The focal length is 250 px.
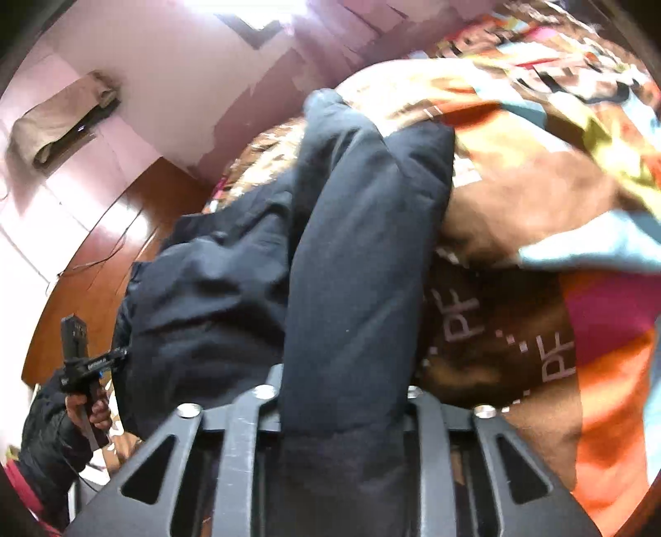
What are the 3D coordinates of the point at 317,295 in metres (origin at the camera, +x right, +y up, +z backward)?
(-0.005, -0.006, -0.090)

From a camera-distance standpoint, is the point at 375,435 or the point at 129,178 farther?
the point at 129,178

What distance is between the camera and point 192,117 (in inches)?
42.18

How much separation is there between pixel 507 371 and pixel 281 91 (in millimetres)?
1333

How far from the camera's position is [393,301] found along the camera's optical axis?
0.280 feet

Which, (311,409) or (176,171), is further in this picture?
(176,171)

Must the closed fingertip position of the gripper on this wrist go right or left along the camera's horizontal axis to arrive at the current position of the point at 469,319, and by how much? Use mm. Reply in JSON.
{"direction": "right", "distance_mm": 72}

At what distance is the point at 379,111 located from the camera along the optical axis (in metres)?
0.30

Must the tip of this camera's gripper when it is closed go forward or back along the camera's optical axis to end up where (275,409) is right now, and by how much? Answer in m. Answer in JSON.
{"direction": "back", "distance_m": 0.049}

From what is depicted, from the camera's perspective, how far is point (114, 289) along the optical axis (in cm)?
80.7

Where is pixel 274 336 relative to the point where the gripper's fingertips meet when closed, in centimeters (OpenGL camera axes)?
(-3.4, 0.2, -1.6)

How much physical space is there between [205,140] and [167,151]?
32.7 cm

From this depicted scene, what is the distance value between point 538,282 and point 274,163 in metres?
0.57

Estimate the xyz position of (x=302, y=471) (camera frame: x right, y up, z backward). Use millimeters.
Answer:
(-9, -63, -64)

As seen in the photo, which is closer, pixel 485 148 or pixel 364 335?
pixel 364 335

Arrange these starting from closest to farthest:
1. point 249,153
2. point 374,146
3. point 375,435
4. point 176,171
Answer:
1. point 375,435
2. point 374,146
3. point 249,153
4. point 176,171

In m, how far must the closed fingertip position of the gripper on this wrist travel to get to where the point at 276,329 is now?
0.04

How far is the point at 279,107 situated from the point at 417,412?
1.35 m

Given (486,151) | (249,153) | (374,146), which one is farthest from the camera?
(249,153)

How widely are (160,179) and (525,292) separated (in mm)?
1633

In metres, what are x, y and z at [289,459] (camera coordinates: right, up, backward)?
(-0.014, -0.060, -0.068)

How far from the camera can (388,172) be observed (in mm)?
102

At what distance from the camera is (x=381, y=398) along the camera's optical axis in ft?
0.24

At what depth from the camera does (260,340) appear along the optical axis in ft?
0.48

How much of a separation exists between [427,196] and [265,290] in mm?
105

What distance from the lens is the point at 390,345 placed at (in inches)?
3.17

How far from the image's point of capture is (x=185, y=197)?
1270 mm
